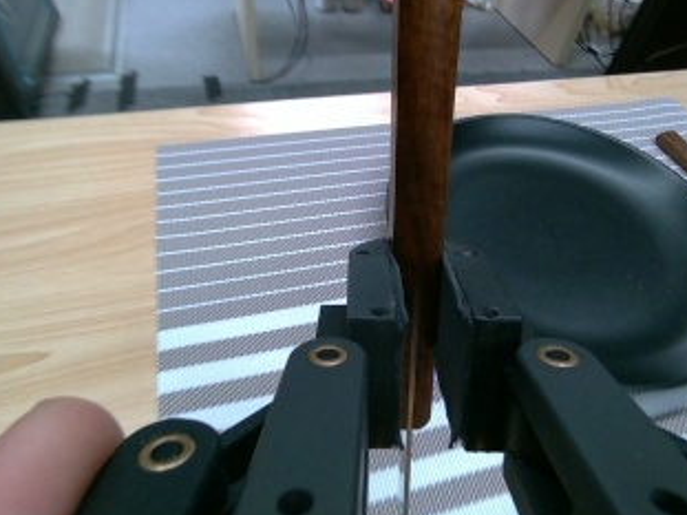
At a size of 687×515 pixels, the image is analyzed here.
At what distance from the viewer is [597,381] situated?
6.4cm

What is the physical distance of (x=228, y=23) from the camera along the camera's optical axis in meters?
1.86

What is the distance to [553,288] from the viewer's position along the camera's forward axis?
265 mm

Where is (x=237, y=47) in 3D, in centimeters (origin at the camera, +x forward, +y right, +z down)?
(174.2, -37.9, -75.7)

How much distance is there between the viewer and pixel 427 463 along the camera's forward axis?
0.21m

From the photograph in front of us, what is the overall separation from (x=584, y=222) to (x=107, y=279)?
284 mm

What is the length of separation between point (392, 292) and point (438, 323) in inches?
0.79

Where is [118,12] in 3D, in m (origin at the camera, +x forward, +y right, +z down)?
(1.860, -0.855, -0.935)

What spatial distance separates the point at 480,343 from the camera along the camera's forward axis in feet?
0.25

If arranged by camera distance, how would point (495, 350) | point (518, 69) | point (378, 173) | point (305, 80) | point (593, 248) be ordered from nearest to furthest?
point (495, 350) → point (593, 248) → point (378, 173) → point (305, 80) → point (518, 69)

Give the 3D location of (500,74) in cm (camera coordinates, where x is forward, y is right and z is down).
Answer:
(175.6, 58.9, -68.8)

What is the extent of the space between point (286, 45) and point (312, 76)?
8.27 inches

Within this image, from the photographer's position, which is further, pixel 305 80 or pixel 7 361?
pixel 305 80

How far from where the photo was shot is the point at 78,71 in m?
1.59

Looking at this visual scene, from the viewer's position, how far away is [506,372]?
7.6 cm

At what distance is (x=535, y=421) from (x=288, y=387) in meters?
0.03

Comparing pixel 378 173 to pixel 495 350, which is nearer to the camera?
pixel 495 350

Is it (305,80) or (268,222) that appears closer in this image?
(268,222)

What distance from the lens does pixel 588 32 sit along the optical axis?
1.79 m

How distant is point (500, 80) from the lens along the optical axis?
5.654 feet

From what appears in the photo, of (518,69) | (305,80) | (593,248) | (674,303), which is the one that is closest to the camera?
(674,303)

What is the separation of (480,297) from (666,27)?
154.7 centimetres

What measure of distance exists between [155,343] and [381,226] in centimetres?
14.3
